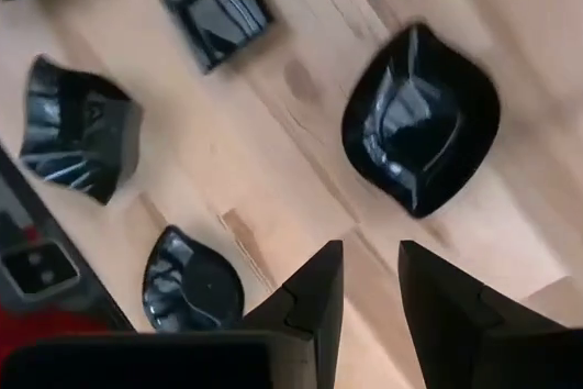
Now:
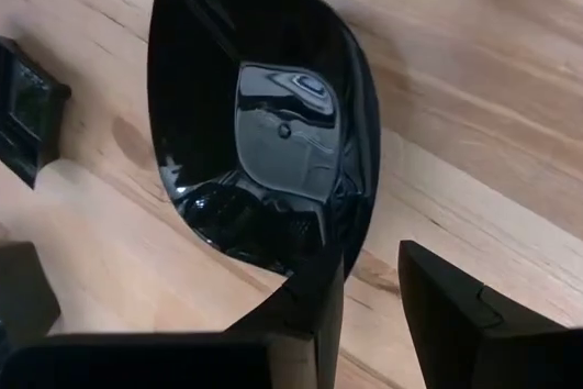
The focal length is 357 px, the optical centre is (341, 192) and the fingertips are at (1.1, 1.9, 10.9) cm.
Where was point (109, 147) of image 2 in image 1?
[275, 74]
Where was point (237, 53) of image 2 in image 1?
[413, 71]
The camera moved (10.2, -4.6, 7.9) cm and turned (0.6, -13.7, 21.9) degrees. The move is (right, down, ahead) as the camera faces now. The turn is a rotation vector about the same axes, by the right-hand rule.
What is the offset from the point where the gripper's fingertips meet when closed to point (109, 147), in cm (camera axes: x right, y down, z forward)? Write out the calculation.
In image 1: (275, 74)
Lens distortion: small
Without the rotation = (275, 74) rotated by (-0.6, 13.7, -21.9) degrees = (322, 98)
Shift in x = 322 - 109 = 213 px
Pixels from centre = 322 - 341 = -19 px
Depth = (focal length * move right - pixels from centre * move ahead) / shift = (357 * 10.2 - (-19) * 7.9) / 213 = (3641.4 - (-150.1)) / 213 = 3791.5 / 213 = 17.8 cm
Right of the camera = (x - centre x) * depth / focal length = (109 - 341) * 17.8 / 357 = -11.6 cm
Down from the camera = (y - centre y) * depth / focal length = (147 - 192) * 17.8 / 357 = -2.2 cm
From the fingertips = (right, down, depth) - fingertips = (-11.6, -2.2, 17.8) - (1.1, 1.9, 10.9) = (-12.7, -4.1, 6.9) cm
Between the fingers? no
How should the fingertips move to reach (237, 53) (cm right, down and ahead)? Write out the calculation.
In image 1: (413, 71)
Lens distortion: small
Without the rotation = (413, 71) rotated by (-0.6, 13.7, -21.9) degrees = (451, 32)
Shift in x = 451 - 237 = 214 px
Pixels from centre = 451 - 341 = 110 px
Depth = (focal length * move right - pixels from centre * move ahead) / shift = (357 * 10.2 - 110 * 7.9) / 214 = (3641.4 - 869) / 214 = 2772.4 / 214 = 13.0 cm
Right of the camera = (x - centre x) * depth / focal length = (237 - 341) * 13.0 / 357 = -3.8 cm
Down from the camera = (y - centre y) * depth / focal length = (53 - 192) * 13.0 / 357 = -5.1 cm
From the fingertips = (right, down, depth) - fingertips = (-3.8, -5.1, 13.0) - (1.1, 1.9, 10.9) = (-4.9, -7.0, 2.1) cm
Between the fingers? no
